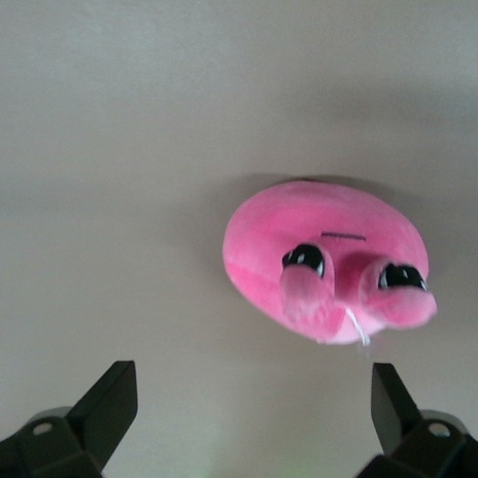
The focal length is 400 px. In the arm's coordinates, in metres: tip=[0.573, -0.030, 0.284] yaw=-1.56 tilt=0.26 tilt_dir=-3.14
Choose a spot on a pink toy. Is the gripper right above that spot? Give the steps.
Pink toy: at (327, 263)
Going straight down, the gripper lands at: (266, 239)
Offset right in the image ≈ 0.044 m
Offset up in the image ≈ -0.001 m
Image right, in the arm's axes = (cos(yaw), sin(yaw)) = (cos(-1.56), sin(-1.56)) = (0.011, -1.000)
Image up, in the arm's axes = (-sin(yaw), cos(yaw)) = (1.000, 0.011)
Move = offset right × image right + offset up × image up = 0.044 × (0.011, -1.000) + (-0.001) × (1.000, 0.011) = (-0.001, -0.044) m
New position = tip + move = (0.573, -0.030) + (-0.001, -0.044) = (0.572, -0.074) m
Length of the move = √((-0.001)² + (-0.044)²) = 0.044 m
Lined up (within 0.02 m)? 0.044 ≥ 0.02, so no
